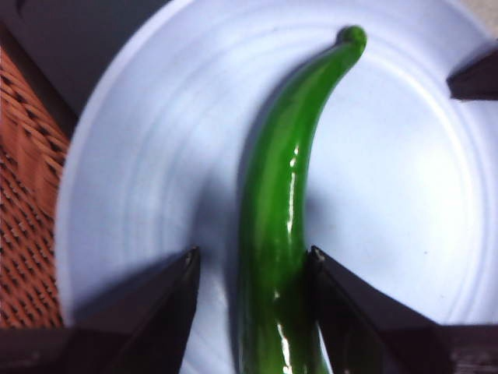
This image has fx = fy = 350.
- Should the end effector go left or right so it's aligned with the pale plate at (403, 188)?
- right
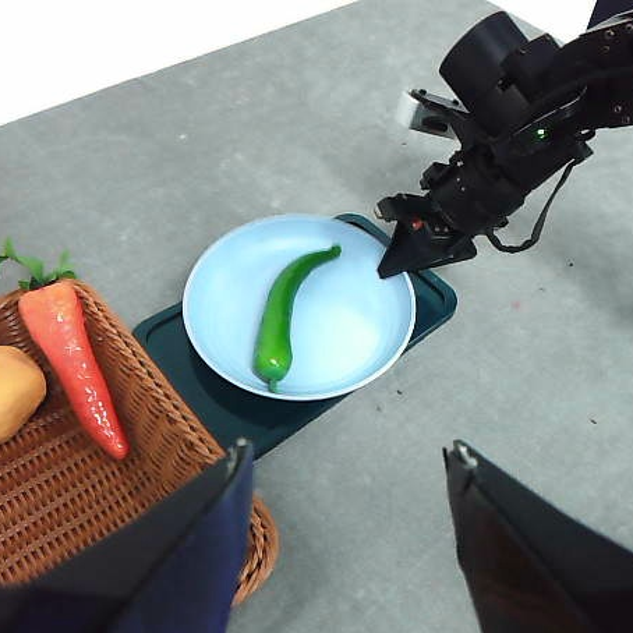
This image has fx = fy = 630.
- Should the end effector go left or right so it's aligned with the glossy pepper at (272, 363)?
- left
